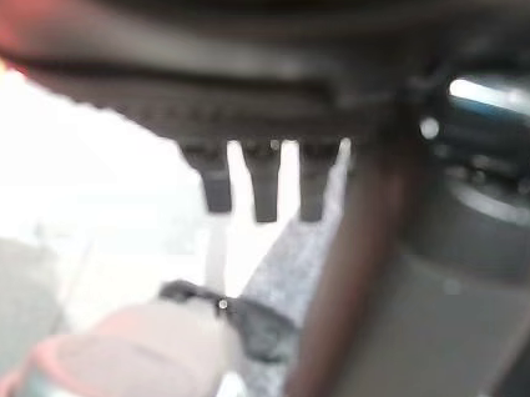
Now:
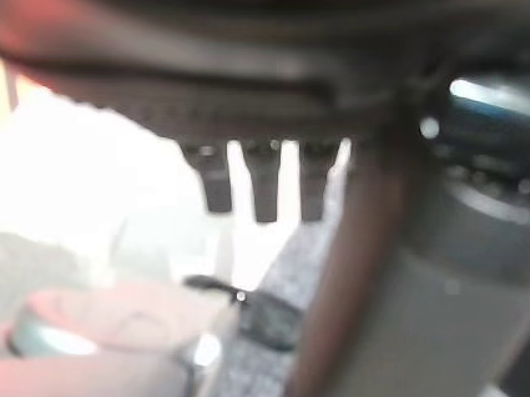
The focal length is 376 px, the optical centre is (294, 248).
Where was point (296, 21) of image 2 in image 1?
on the gripper
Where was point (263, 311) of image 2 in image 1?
[248, 320]
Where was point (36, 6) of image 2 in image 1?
on the gripper
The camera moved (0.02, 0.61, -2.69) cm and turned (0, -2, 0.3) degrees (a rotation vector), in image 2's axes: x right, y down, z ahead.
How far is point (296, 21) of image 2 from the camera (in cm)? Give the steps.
In image 1: it moves with the camera, so can't triangulate
Depth ≈ 4.4 cm
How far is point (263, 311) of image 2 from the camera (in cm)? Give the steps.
In image 1: (248, 320)
Lens distortion: small
With the camera's turn undone = (248, 320) rotated by (0, 2, -0.3) degrees = (262, 320)
Shift in y = 320 - 311 = 9 px, too small to triangulate
Depth ≈ 48.7 cm
